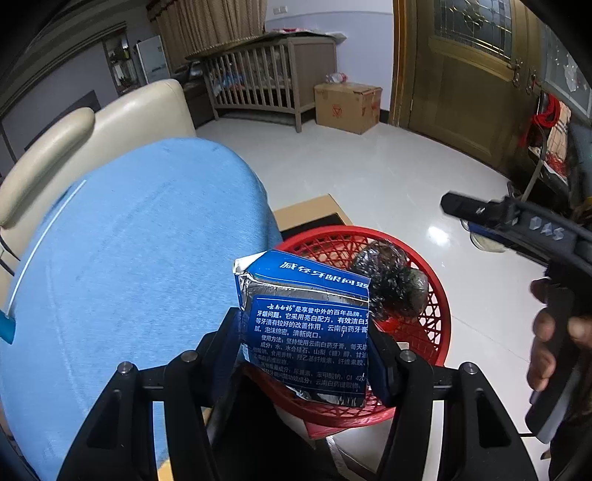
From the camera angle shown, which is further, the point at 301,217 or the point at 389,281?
the point at 301,217

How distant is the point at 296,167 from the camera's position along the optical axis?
1.387m

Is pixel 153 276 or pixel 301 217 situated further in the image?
pixel 301 217

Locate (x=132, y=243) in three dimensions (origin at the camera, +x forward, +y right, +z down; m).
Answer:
(0.250, -0.222, -0.013)

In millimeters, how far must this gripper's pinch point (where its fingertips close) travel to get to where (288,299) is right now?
26

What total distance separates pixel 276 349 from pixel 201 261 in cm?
15.4

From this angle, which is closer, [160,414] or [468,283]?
[160,414]

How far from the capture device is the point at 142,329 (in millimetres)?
176

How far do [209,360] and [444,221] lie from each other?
1.286 m

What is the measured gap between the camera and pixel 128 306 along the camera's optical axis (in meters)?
0.193

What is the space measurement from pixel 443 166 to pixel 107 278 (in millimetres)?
1864

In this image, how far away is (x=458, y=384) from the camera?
54 mm

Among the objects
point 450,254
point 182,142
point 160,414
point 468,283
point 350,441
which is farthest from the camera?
point 450,254

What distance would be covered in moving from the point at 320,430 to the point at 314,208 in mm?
433

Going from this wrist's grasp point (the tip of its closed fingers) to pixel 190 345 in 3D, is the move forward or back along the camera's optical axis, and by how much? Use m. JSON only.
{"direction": "forward", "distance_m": 0.037}

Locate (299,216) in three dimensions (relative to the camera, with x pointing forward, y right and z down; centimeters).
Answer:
(48.4, 0.8, -7.9)

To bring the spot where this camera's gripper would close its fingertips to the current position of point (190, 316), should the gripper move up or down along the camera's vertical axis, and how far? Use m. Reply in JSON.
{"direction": "down", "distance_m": 0.023}

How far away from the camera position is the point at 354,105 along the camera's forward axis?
4.756ft

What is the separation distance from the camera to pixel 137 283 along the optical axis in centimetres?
21.0

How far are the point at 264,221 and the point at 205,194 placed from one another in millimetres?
108

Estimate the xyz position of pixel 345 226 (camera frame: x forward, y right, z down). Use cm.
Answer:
(29.6, 6.6, -3.5)

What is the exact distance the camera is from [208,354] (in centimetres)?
7.5

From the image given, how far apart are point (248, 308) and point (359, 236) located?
8.82 inches

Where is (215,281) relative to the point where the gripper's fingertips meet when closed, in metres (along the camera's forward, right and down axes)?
(0.075, -0.076, -0.008)

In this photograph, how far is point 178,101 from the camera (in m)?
0.634

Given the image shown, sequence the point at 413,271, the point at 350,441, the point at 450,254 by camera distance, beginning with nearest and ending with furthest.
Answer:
1. the point at 413,271
2. the point at 350,441
3. the point at 450,254

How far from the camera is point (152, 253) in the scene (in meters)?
0.234
